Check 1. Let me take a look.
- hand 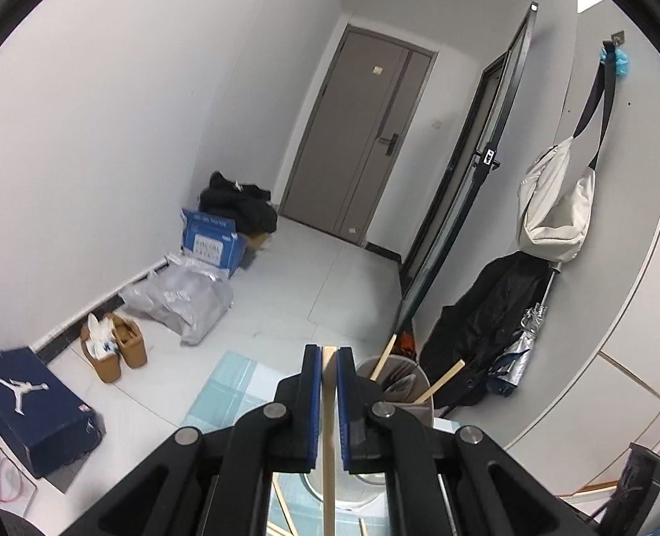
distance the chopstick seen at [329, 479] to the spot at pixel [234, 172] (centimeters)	168.6
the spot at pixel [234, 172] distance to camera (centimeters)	155.0
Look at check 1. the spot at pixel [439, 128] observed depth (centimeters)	208.7
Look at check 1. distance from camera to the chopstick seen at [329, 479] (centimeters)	10.6
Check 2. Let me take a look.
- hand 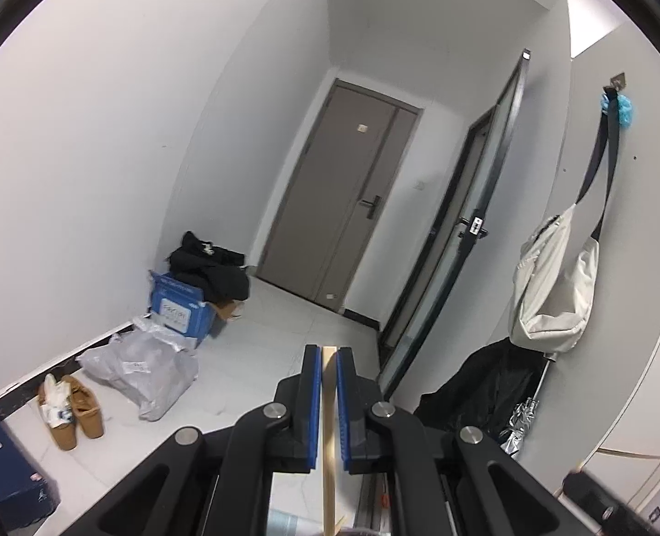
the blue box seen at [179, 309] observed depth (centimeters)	110.7
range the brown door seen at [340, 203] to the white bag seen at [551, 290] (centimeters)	204.5
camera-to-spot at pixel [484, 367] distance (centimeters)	51.8
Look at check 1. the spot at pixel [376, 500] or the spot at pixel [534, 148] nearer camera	spot at pixel [376, 500]
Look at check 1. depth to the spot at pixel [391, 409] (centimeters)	7.7
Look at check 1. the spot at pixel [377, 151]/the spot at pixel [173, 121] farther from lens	spot at pixel [377, 151]
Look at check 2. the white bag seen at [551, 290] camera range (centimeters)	42.8
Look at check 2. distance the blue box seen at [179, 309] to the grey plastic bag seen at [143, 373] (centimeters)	43.6
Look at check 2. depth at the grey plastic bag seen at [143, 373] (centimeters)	70.3
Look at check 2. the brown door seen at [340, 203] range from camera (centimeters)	235.9
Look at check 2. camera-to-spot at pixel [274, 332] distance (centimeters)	168.9
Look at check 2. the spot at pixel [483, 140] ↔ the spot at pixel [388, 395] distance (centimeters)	169.1
